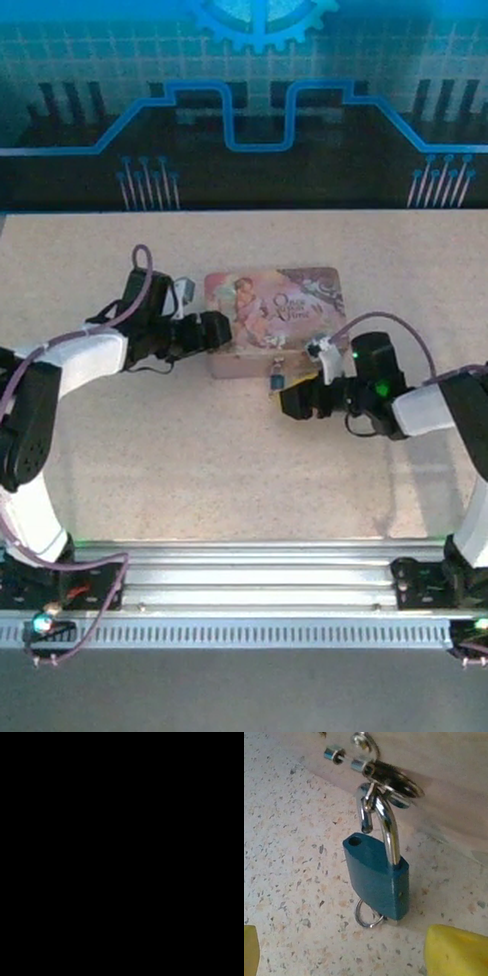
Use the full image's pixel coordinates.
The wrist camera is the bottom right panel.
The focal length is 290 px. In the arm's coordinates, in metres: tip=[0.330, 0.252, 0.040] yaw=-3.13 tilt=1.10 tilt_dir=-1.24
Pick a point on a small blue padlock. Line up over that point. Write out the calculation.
Small blue padlock: at (379, 876)
Going straight down, the gripper lands at: (383, 952)
Gap right in the image ≈ 0.014 m
Gap up in the image ≈ 0.018 m
Image right, in the arm's axes = (cos(yaw), sin(yaw)) = (cos(-3.13), sin(-3.13)) = (-1.000, -0.012)
Image up, in the arm's axes = (-sin(yaw), cos(yaw)) = (0.012, -1.000)
Move = gap right * image right + gap up * image up = 0.014 * (-1.000, -0.012) + 0.018 * (0.012, -1.000) = (-0.014, -0.018) m
Target = tip + move = (0.330, 0.252) + (-0.014, -0.018) = (0.316, 0.234) m
Distance to move = sqrt((-0.014)^2 + (-0.018)^2) = 0.023 m
Lined up before the move (within 0.02 m)? 0.023 >= 0.02, so no
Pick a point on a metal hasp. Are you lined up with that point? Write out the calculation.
Metal hasp: at (354, 749)
Going straight down, the gripper lands at: (383, 952)
Gap right in the image ≈ 0.025 m (as if seen from straight overhead; perspective puts the point's pixel left of the landing spot)
Gap up in the image ≈ 0.040 m
Image right, in the arm's axes = (cos(yaw), sin(yaw)) = (cos(-3.13), sin(-3.13)) = (-1.000, -0.012)
Image up, in the arm's axes = (-sin(yaw), cos(yaw)) = (0.012, -1.000)
Move = gap right * image right + gap up * image up = 0.025 * (-1.000, -0.012) + 0.040 * (0.012, -1.000) = (-0.025, -0.040) m
Target = tip + move = (0.330, 0.252) + (-0.025, -0.040) = (0.305, 0.212) m
Distance to move = sqrt((-0.025)^2 + (-0.040)^2) = 0.047 m
Lined up (within 0.02 m)? 0.047 >= 0.02, so no
